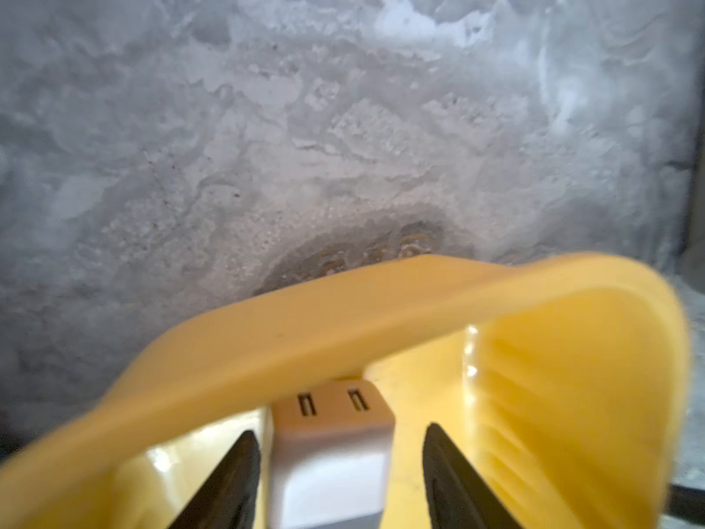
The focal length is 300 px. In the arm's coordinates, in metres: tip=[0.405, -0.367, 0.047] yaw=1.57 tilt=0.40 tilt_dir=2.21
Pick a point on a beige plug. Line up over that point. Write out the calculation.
Beige plug: pixel (346, 493)
Where the gripper would land: (342, 436)
Offset right in the picture ≈ -0.004 m
Offset up in the picture ≈ -0.006 m
Picture right, in the arm's axes = (cos(yaw), sin(yaw)) = (cos(1.57), sin(1.57)) = (0.001, 1.000)
Picture up, in the arm's axes = (-sin(yaw), cos(yaw)) = (-1.000, 0.001)
Move = offset right · picture right + offset up · picture up = -0.004 · (0.001, 1.000) + (-0.006) · (-1.000, 0.001) = (0.006, -0.004) m
New position = tip + move = (0.405, -0.367) + (0.006, -0.004) = (0.411, -0.371) m
Length of the move = √(0.006² + (-0.004)²) = 0.007 m
Lined up before moving (within 0.02 m)? 0.007 < 0.02, so yes
